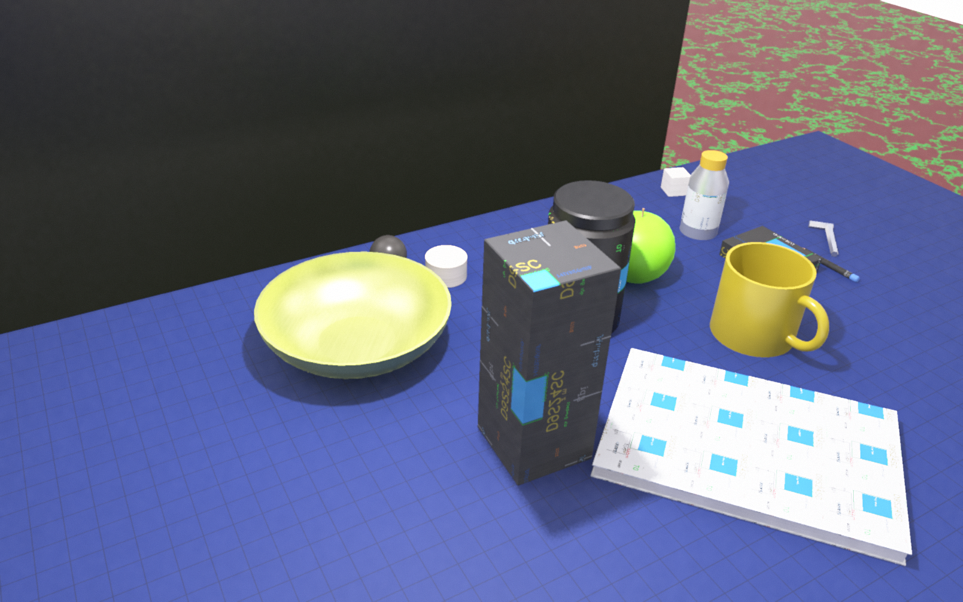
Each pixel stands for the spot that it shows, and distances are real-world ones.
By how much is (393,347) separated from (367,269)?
0.353 ft

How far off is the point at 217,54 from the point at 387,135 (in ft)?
0.991

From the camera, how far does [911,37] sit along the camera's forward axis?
14.946ft

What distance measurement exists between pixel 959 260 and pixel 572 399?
2.063 feet

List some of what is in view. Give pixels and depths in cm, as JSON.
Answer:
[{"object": "cube", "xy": [675, 181], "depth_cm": 106.2}, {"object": "pen", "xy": [837, 269], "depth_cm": 92.3}]

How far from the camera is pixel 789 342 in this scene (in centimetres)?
78.1

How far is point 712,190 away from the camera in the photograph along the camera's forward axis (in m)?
0.940

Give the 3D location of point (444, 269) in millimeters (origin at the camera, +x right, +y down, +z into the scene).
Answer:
(-41, -35, 863)

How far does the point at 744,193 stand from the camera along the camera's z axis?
1.089m

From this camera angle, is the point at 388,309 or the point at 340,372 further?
the point at 388,309

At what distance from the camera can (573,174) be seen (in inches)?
60.95

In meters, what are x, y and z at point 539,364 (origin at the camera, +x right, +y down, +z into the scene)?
(0.043, 0.047, 0.575)

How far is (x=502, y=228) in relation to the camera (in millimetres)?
990

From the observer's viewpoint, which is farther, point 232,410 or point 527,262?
point 232,410

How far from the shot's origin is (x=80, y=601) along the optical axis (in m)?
0.548

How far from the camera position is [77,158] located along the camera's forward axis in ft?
3.528

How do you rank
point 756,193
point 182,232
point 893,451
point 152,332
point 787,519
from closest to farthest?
point 787,519
point 893,451
point 152,332
point 756,193
point 182,232

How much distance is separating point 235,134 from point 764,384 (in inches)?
32.79
